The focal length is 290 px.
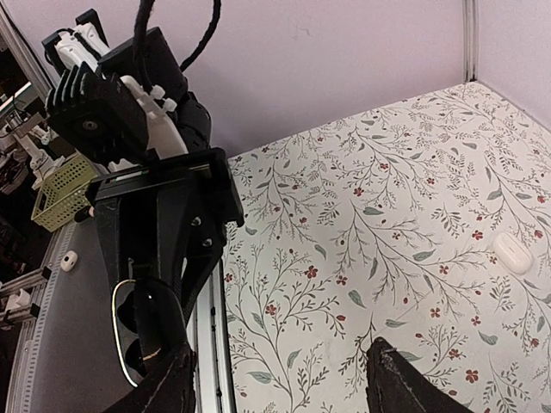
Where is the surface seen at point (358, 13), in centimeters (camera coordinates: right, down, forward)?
(17.9, -41.9, 53.2)

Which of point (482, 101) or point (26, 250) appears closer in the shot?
point (482, 101)

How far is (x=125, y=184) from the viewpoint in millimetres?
163

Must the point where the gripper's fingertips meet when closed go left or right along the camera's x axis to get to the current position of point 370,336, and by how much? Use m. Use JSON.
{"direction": "right", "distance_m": 0.111}

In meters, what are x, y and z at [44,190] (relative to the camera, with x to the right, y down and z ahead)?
(-0.774, -0.047, 0.767)

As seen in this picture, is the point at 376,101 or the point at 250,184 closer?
the point at 250,184

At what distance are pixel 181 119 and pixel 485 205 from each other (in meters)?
0.433

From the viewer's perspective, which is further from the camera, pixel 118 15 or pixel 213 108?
pixel 213 108

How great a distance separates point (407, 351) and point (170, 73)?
0.366 meters

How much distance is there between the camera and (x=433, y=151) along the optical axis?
485mm

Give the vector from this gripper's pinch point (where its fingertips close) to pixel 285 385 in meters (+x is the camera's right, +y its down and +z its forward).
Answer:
(0.009, 0.162, 0.210)

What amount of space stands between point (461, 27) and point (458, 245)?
60.0 centimetres

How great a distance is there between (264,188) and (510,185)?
445mm

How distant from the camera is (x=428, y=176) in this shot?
450 mm

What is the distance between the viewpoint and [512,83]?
50.2cm

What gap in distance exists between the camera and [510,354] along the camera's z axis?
0.762 feet

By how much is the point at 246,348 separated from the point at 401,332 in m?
0.196

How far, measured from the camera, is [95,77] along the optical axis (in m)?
0.097

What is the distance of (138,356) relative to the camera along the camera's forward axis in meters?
0.107

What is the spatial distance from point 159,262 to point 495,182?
1.634 ft

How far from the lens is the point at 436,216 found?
1.297 ft

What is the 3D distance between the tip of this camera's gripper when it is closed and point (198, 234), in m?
0.103

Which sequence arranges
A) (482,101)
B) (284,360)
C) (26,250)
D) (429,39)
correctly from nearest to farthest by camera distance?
(284,360), (482,101), (429,39), (26,250)

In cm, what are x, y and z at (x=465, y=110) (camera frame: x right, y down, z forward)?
(41.9, -20.9, 53.6)

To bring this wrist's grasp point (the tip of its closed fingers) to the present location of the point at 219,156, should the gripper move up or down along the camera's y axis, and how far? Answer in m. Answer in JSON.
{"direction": "up", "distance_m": 0.081}

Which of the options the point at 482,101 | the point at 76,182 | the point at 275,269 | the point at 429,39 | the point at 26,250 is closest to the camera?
the point at 275,269

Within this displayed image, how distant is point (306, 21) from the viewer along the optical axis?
1.755 ft
